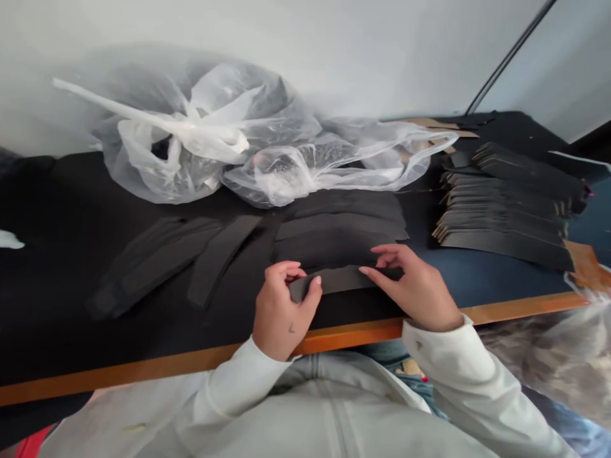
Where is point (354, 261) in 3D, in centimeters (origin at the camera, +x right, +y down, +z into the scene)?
(7.8, 6.9, 32.2)

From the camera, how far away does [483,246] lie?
33.3 cm

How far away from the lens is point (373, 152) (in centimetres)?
32.0

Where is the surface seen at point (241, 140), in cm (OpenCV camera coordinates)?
(-8.7, -15.9, 27.7)

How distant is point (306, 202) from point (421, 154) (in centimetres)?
23.8

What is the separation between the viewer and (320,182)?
0.36m

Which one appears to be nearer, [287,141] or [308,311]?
[308,311]

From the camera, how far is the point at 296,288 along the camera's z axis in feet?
0.83

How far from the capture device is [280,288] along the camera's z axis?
230 mm

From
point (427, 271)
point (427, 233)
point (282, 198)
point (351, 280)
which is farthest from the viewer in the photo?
point (427, 233)

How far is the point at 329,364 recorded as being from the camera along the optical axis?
311 mm

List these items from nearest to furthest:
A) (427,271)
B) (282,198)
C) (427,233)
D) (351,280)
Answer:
1. (427,271)
2. (351,280)
3. (282,198)
4. (427,233)

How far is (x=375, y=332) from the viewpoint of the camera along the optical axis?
27.7cm

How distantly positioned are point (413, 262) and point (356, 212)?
0.483 feet

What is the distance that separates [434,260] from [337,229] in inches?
6.88

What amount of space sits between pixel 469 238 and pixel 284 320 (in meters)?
0.33

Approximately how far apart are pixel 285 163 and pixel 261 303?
0.806 ft

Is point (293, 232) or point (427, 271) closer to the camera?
point (427, 271)

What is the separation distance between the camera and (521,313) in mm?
306

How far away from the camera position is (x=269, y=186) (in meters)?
0.30

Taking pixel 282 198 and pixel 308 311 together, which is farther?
pixel 282 198

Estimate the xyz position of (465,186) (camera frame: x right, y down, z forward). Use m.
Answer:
(0.300, -0.105, 0.378)

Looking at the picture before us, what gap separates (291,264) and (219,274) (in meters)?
0.13
